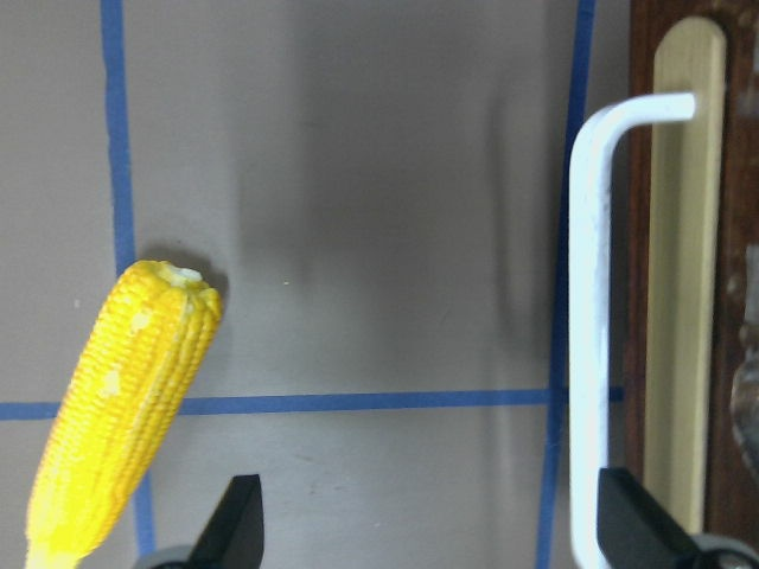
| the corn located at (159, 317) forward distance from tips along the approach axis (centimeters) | 9.0 |
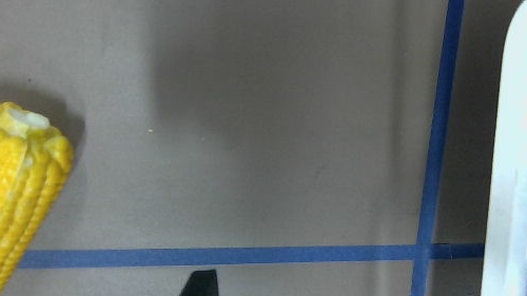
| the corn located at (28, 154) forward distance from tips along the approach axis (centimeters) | 4.0 |
